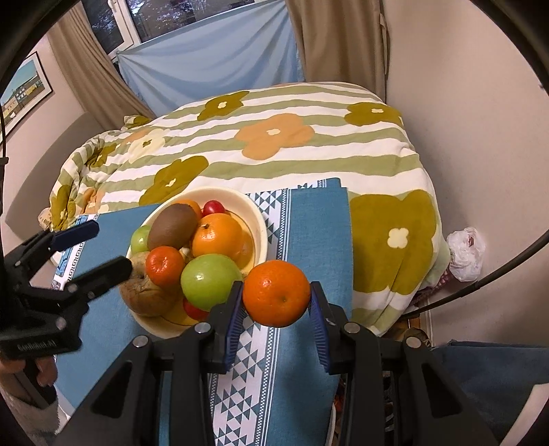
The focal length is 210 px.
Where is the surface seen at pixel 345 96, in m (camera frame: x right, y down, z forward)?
(0.321, -0.634, 0.769)

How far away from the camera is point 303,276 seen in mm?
113

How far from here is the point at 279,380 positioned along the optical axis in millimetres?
164

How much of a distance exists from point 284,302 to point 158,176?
812mm

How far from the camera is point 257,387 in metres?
0.164

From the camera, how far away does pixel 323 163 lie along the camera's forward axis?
55.8 cm

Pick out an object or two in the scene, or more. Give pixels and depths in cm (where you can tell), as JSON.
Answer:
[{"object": "bowl", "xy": [257, 219], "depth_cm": 22.6}, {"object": "mandarin", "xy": [276, 293], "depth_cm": 10.2}, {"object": "white plastic bag", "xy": [467, 254]}]

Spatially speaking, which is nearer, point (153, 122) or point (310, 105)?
point (310, 105)

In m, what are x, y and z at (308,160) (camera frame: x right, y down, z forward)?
(0.099, -0.217, 0.581)

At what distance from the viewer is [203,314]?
0.189 m

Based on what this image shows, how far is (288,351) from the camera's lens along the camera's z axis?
0.583 feet

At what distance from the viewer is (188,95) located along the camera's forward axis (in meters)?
1.199

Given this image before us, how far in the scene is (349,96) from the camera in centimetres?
77.1

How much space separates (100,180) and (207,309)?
1.190 metres

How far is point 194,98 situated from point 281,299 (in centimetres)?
164.1

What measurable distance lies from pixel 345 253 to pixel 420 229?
0.976ft

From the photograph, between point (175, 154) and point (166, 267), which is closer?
point (166, 267)

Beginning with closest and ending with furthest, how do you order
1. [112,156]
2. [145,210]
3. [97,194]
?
1. [145,210]
2. [97,194]
3. [112,156]
